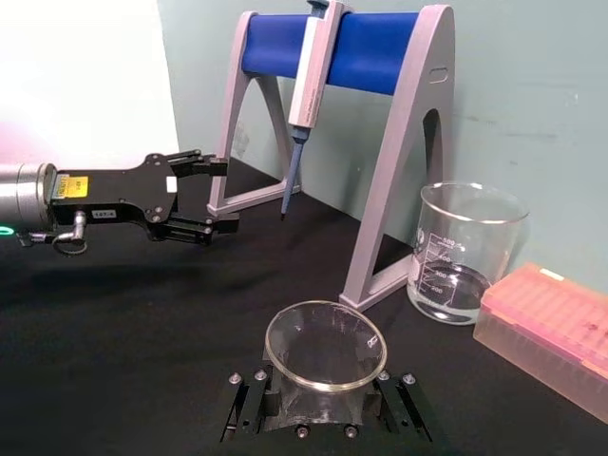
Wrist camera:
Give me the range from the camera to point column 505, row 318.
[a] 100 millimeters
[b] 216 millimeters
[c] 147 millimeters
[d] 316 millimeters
d
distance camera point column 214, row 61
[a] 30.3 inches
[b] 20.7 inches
a
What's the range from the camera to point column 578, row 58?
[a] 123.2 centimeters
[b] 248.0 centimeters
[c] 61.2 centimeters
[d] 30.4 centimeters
d
